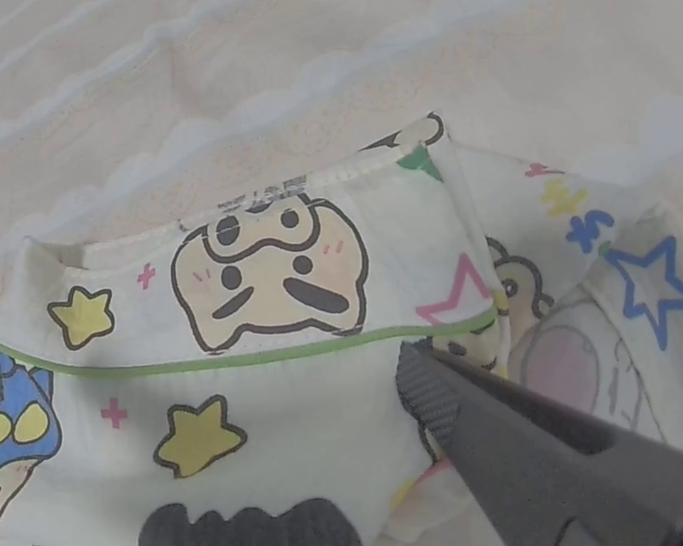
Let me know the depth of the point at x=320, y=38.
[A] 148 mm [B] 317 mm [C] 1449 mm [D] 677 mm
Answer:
A
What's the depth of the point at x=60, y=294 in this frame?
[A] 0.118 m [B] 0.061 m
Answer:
A
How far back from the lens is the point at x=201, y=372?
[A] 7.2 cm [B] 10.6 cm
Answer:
B
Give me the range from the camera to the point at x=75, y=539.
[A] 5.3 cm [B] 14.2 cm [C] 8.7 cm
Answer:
C
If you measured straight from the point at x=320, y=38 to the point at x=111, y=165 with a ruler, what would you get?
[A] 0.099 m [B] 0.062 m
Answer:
A
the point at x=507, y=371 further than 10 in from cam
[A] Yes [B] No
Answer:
B
